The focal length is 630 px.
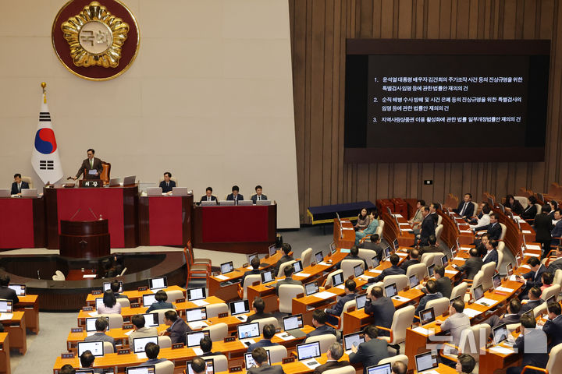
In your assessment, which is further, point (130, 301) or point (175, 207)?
point (175, 207)

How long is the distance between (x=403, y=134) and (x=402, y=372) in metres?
11.4

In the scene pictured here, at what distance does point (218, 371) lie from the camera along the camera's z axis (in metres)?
6.50

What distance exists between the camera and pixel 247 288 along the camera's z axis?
32.1 ft

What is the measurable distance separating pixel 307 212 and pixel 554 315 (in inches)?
410

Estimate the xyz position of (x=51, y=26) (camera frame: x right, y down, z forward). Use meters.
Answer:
(-5.28, -3.71, 14.52)

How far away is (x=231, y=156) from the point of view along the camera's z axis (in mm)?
15570

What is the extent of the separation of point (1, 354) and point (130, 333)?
5.12 feet

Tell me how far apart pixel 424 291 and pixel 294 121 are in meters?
8.28

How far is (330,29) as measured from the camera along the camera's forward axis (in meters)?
16.5

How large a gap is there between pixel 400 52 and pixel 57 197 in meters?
9.07

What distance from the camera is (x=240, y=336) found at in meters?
7.43

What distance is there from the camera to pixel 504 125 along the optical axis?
1658cm

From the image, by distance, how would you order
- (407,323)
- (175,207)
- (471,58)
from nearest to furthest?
(407,323)
(175,207)
(471,58)

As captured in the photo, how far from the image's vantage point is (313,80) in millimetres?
16625

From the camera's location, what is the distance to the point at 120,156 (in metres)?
15.2

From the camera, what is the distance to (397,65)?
16.2 m

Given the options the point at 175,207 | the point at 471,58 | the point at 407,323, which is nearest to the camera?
the point at 407,323

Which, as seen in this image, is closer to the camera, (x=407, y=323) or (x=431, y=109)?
(x=407, y=323)

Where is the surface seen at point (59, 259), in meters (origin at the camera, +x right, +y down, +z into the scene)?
(-4.22, 1.39, 12.02)

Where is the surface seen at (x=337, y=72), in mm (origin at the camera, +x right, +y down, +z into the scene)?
(1489, -3008, 16578)

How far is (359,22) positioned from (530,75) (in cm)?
469

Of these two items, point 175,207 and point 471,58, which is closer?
point 175,207
